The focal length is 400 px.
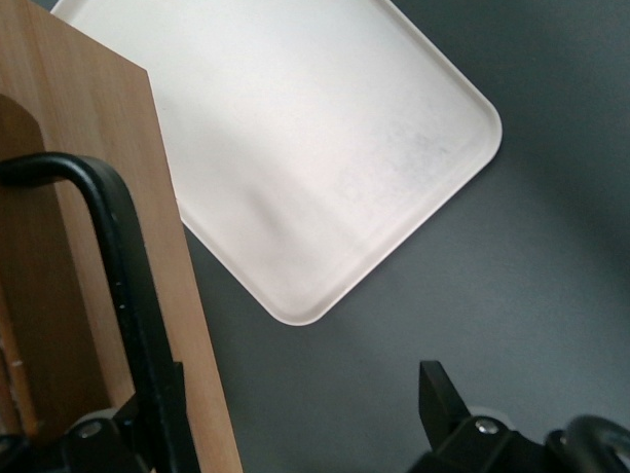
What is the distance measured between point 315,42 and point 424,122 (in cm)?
12.1

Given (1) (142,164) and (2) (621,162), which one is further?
(2) (621,162)

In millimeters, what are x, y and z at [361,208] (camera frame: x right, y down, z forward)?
(42, -26, 362)

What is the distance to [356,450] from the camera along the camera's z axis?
1.291 feet

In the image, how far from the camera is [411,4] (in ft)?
1.094

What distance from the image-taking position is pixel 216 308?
0.397m

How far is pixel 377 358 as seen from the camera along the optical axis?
0.378 meters

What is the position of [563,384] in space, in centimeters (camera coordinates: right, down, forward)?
(22.7, 13.5, 35.4)

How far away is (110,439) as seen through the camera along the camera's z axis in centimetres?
9.5

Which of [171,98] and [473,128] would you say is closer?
[473,128]

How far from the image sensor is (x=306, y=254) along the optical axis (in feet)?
1.231

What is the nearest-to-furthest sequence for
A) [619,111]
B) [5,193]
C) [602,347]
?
[5,193], [619,111], [602,347]

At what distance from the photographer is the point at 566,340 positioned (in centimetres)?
34.9

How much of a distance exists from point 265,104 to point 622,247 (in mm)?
338

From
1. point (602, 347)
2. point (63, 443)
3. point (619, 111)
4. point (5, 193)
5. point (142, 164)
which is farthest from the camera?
point (602, 347)

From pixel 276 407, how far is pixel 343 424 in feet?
0.226

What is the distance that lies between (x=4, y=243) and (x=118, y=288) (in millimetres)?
39

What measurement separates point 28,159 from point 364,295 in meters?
0.298

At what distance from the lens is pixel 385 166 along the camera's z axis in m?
0.354

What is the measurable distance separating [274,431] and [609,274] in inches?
13.68

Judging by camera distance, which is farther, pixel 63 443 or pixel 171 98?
pixel 171 98

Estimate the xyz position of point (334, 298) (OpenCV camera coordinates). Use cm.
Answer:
(1.9, 5.9, 37.4)

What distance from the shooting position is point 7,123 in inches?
4.89
